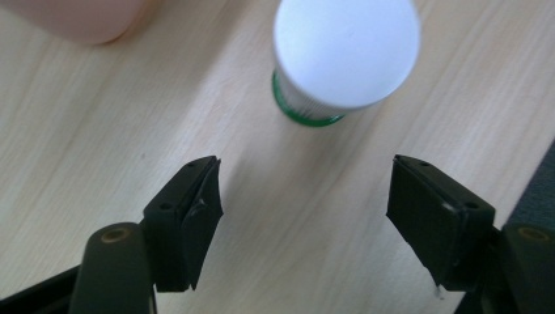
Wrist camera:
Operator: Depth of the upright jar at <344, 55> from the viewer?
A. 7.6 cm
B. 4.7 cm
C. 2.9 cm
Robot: A. 7.6 cm
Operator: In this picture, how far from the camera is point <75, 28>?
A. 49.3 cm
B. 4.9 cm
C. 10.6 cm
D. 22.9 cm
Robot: C. 10.6 cm
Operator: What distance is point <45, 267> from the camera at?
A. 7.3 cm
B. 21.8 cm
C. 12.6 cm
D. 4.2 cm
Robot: C. 12.6 cm
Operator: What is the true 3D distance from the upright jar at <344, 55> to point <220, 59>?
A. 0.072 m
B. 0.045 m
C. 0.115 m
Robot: A. 0.072 m
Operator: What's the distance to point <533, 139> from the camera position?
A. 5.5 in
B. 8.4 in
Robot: A. 5.5 in
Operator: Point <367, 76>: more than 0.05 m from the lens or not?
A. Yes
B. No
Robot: A. Yes
